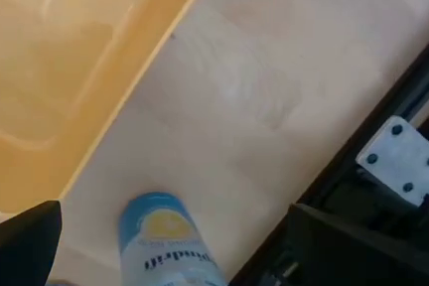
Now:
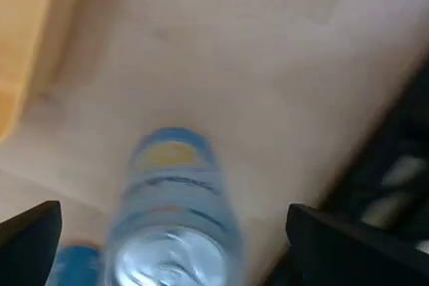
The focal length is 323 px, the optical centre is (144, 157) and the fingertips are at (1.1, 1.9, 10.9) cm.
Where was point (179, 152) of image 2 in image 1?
[176, 223]
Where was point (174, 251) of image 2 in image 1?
out of view
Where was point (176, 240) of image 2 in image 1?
out of view
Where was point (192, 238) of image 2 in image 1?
out of view
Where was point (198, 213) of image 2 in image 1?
[210, 283]
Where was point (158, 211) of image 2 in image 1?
[182, 282]
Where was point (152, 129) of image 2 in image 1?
[138, 190]
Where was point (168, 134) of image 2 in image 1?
[157, 200]
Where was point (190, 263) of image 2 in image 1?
out of view
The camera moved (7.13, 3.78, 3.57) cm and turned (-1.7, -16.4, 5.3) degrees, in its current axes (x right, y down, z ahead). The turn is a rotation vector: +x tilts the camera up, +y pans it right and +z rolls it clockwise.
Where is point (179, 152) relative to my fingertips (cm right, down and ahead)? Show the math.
Match in image 1: (176, 223)
Lens distortion: small
Without the rotation = (176, 223) rotated by (1.7, 16.4, -5.3) degrees = (280, 210)
Disparity in x = 280 − 179 = 101 px
Pixels from centre = 280 − 144 = 136 px
Depth = (focal length × move right − pixels from centre × move ahead) / disparity = (323 × 7.13 − 136 × 3.57) / 101 = (2302.99 − 485.52) / 101 = 1817.47 / 101 = 18.0 cm
Right of the camera = (x − centre x) × depth / focal length = (179 − 144) × 18.0 / 323 = 2.0 cm
Down from the camera = (y − centre y) × depth / focal length = (152 − 157) × 18.0 / 323 = -0.3 cm
From the fingertips = (right, down, depth) − fingertips = (2.0, -0.3, 18.0) − (1.1, 1.9, 10.9) = (0.9, -2.2, 7.1) cm
Between the fingers? no
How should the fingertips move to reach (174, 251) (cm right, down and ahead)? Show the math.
Match in image 1: out of view, so can't triangulate
Estimated depth ≈ 12.6 cm
Right of the camera = (x − centre x) × depth / focal length = (174 − 144) × 12.6 / 323 = 1.2 cm
Down from the camera = (y − centre y) × depth / focal length = (251 − 157) × 12.6 / 323 = 3.7 cm
From the fingertips = (right, down, depth) − fingertips = (1.2, 3.7, 12.6) − (1.1, 1.9, 10.9) = (0.1, 1.8, 1.7) cm
Between the fingers? no
